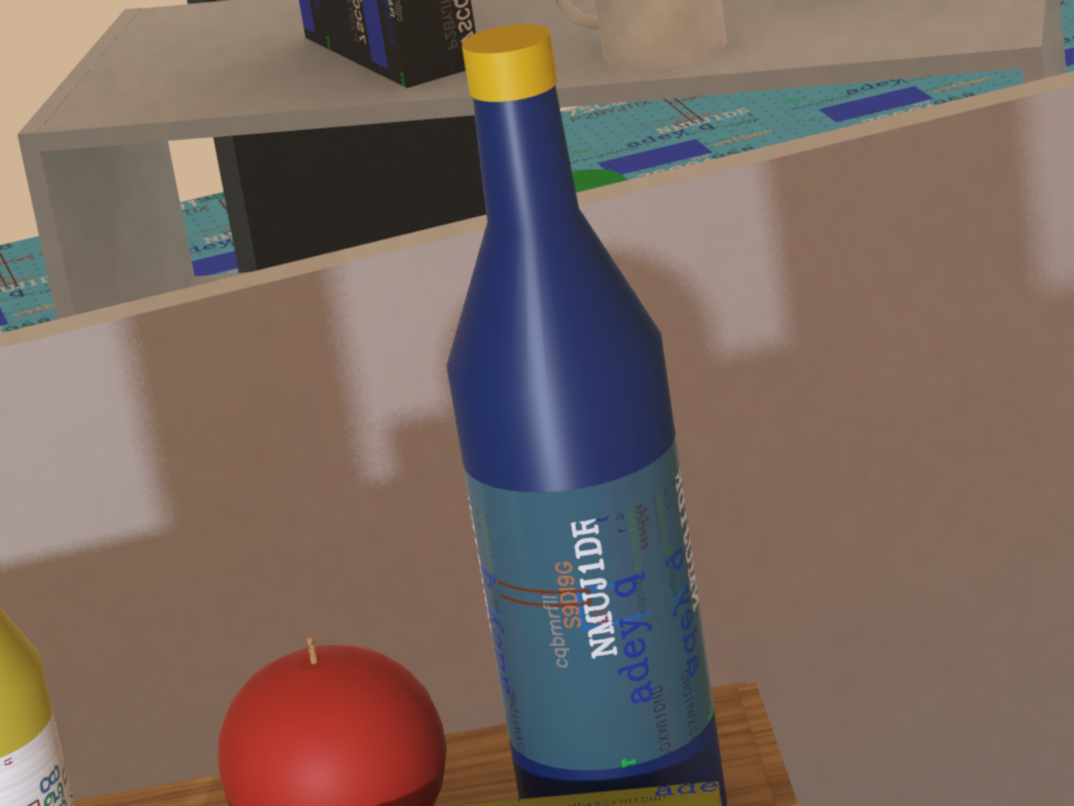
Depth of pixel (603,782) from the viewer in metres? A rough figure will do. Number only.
1.2

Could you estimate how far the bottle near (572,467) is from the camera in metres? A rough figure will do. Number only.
1.2

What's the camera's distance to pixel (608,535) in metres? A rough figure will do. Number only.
1.2

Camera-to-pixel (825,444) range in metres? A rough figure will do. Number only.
1.8

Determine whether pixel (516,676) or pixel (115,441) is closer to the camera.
pixel (516,676)

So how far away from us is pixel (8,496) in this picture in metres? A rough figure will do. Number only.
1.7

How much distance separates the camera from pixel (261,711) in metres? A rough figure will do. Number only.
1.2

